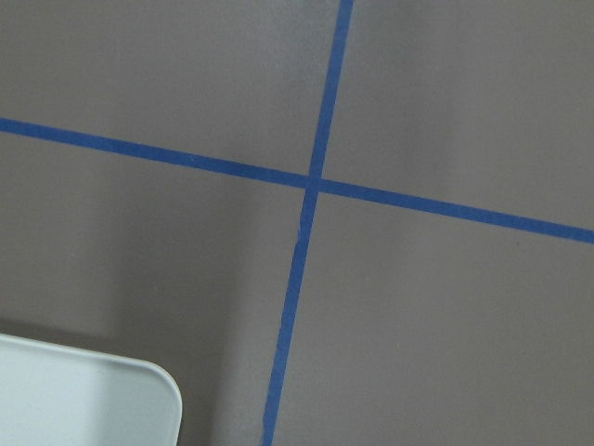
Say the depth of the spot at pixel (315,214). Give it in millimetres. ~327 millimetres
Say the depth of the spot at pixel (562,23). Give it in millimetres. ~336 millimetres
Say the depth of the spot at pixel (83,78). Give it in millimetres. ~323 millimetres
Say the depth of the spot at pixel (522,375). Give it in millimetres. ~329 millimetres
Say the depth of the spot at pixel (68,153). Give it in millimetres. ~322 millimetres
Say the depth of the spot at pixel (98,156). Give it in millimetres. ~322 millimetres
